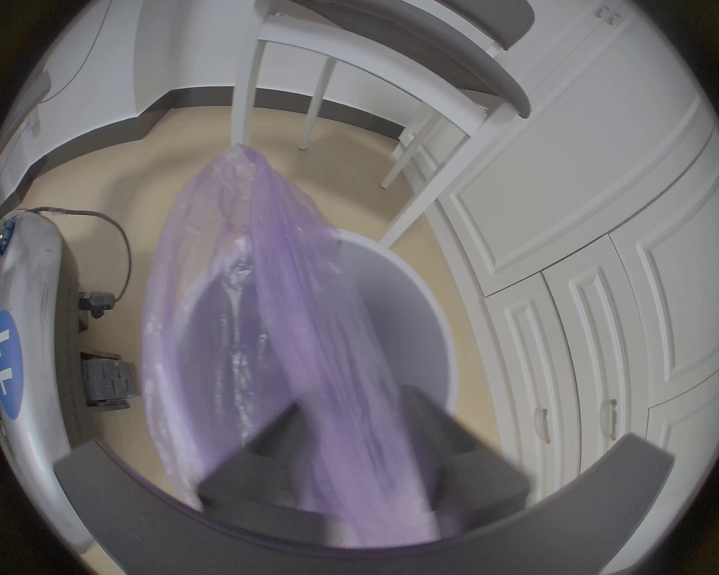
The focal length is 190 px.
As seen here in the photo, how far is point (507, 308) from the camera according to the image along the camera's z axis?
447 mm

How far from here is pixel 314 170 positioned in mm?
562

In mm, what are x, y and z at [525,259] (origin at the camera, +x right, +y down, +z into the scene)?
(419, -71, 393)

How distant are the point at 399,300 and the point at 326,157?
0.66 metres

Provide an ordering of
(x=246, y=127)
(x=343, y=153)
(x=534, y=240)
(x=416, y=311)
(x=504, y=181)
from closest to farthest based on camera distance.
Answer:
(x=416, y=311), (x=246, y=127), (x=534, y=240), (x=504, y=181), (x=343, y=153)

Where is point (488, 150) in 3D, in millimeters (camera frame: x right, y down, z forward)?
(379, -405, 431)

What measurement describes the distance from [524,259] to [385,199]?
472 millimetres

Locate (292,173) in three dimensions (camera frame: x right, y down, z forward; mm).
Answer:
(-201, -344, 516)

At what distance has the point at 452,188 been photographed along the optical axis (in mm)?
571

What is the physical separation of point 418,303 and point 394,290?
0.03 metres

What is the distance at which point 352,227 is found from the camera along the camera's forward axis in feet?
1.71

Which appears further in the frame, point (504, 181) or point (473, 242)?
point (473, 242)

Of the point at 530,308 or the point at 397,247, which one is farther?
the point at 397,247

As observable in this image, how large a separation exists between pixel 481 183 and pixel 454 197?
0.11 metres

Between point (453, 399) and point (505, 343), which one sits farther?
point (505, 343)

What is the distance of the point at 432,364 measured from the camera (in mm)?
180

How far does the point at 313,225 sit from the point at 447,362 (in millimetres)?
174

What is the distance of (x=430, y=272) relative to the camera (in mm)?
582

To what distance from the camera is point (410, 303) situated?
199 millimetres

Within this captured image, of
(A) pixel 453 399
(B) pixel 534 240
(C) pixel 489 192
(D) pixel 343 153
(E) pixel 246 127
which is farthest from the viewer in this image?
(D) pixel 343 153

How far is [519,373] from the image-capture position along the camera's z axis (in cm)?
40.4

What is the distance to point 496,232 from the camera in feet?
1.51

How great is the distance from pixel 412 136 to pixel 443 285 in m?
0.66
